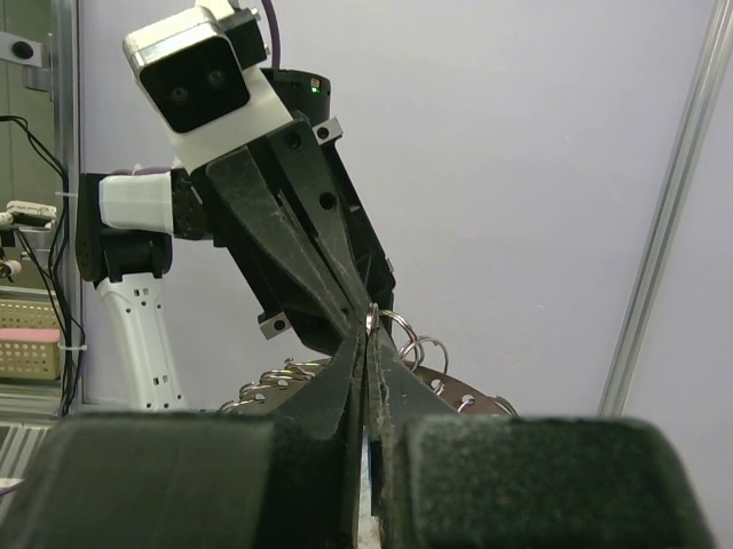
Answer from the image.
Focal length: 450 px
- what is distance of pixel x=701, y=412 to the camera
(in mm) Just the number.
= 713
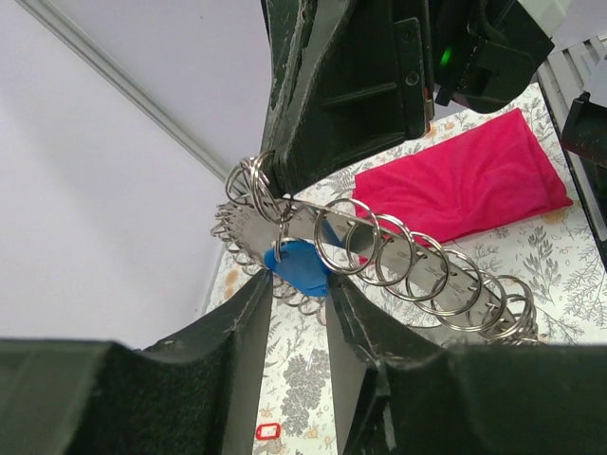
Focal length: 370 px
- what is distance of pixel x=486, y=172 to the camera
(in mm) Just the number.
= 567
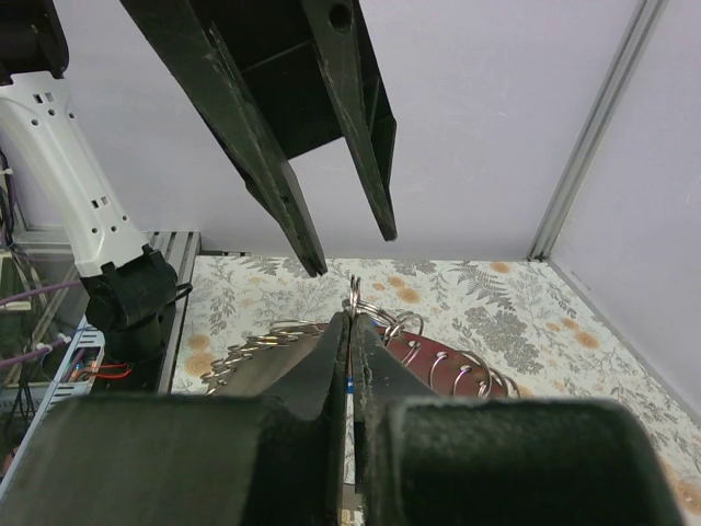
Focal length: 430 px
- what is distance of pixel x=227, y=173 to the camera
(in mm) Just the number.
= 751
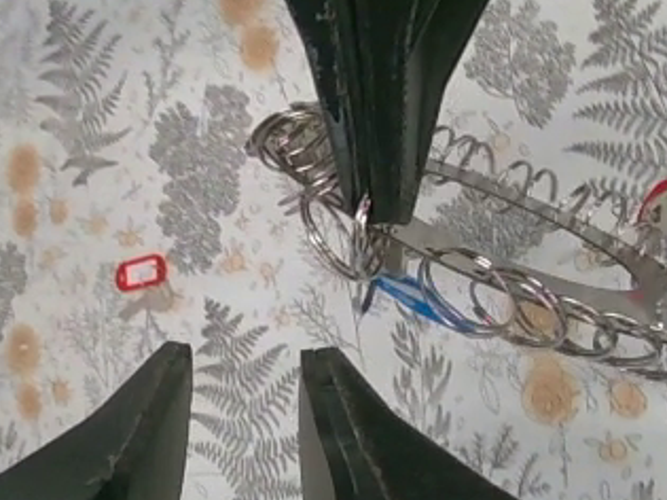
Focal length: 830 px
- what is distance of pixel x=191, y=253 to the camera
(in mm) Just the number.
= 562
